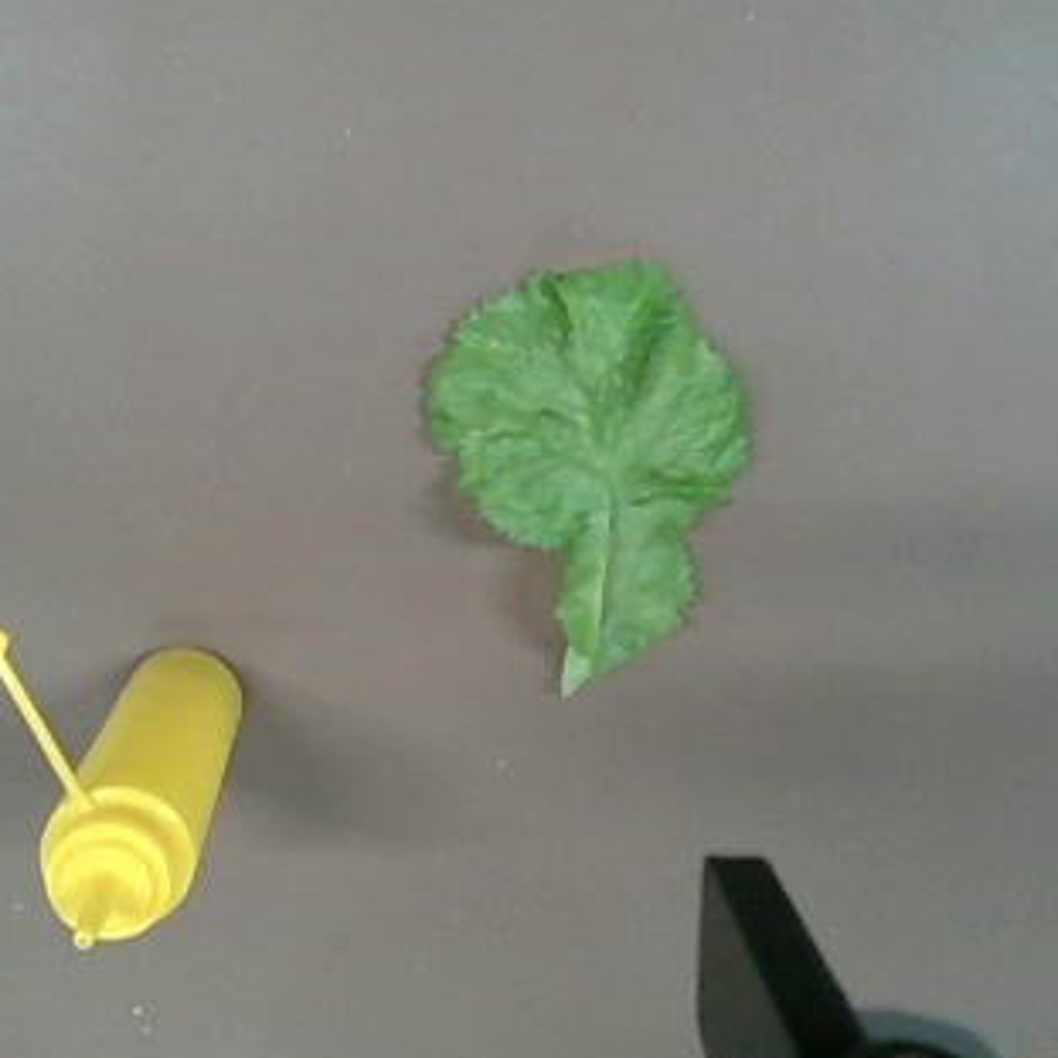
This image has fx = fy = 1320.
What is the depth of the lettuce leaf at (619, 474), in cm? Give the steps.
True size ≈ 14.4 cm
Endpoints: (523, 283), (686, 605)
Size in pixels = √((686 − 523)² + (605 − 283)²) = 361 px
Depth = focal length × true size / size in pixels = 1320 × 14.4 / 361 = 52.7 cm
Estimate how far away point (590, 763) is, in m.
0.542
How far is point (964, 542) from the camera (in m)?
0.530
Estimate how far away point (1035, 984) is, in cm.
55.5
